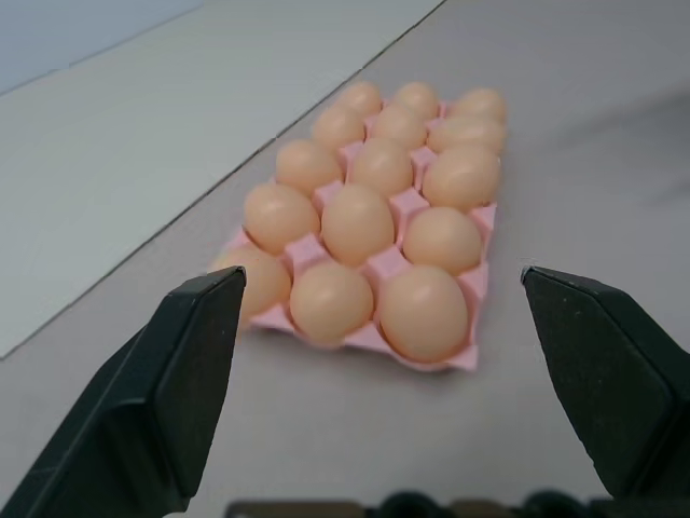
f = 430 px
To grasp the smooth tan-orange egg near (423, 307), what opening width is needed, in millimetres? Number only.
38
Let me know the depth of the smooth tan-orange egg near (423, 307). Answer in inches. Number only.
6.9
